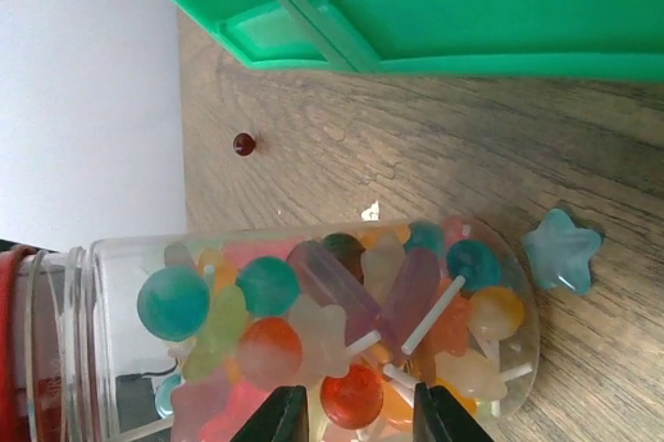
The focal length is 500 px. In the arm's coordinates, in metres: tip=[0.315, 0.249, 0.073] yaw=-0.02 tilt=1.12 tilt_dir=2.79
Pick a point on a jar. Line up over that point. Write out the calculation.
Jar: at (155, 342)
Where the gripper would land: (581, 358)
Offset right in the picture ≈ -0.021 m
Offset up in the picture ≈ 0.013 m
Picture right, in the arm's axes = (cos(yaw), sin(yaw)) = (cos(-0.02), sin(-0.02)) = (1.000, -0.020)
Picture up, in the arm's axes = (-sin(yaw), cos(yaw)) = (0.020, 1.000)
Move = offset right × picture right + offset up × picture up = -0.021 × (1.000, -0.020) + 0.013 × (0.020, 1.000) = (-0.021, 0.013) m
Target = tip + move = (0.315, 0.249) + (-0.021, 0.013) = (0.294, 0.262) m
Distance to move = √((-0.021)² + 0.013²) = 0.025 m
Already lined up (within 0.02 m)? 0.025 ≥ 0.02, so no
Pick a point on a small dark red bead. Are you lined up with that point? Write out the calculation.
Small dark red bead: at (244, 141)
Where the gripper would land: (581, 358)
Offset right in the picture ≈ -0.272 m
Offset up in the picture ≈ 0.063 m
Picture right, in the arm's axes = (cos(yaw), sin(yaw)) = (cos(-0.02), sin(-0.02)) = (1.000, -0.020)
Picture up, in the arm's axes = (-sin(yaw), cos(yaw)) = (0.020, 1.000)
Move = offset right × picture right + offset up × picture up = -0.272 × (1.000, -0.020) + 0.063 × (0.020, 1.000) = (-0.271, 0.068) m
Target = tip + move = (0.315, 0.249) + (-0.271, 0.068) = (0.044, 0.317) m
Distance to move = √((-0.271)² + 0.068²) = 0.279 m
Lined up (within 0.02 m)? 0.279 ≥ 0.02, so no
